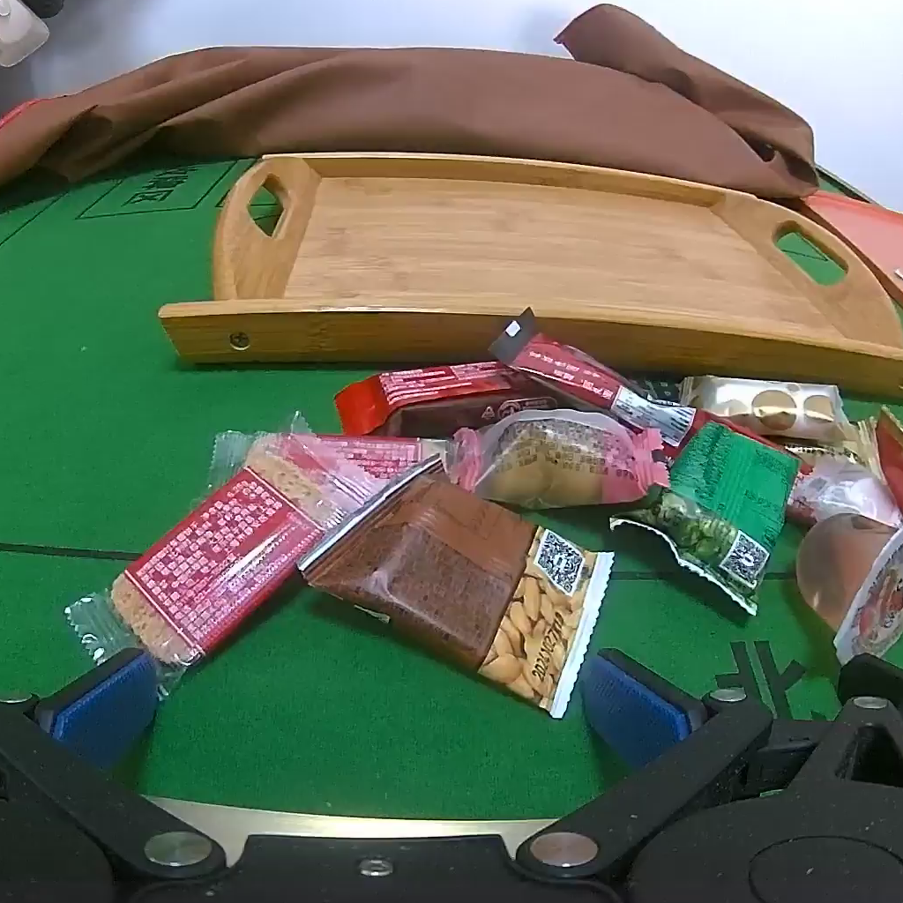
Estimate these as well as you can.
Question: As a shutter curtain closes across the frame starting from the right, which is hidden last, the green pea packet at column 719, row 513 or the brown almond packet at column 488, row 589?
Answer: the brown almond packet

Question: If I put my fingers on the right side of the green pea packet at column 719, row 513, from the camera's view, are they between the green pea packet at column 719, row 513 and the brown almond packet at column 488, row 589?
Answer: no

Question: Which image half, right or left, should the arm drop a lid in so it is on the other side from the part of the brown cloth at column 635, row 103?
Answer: left

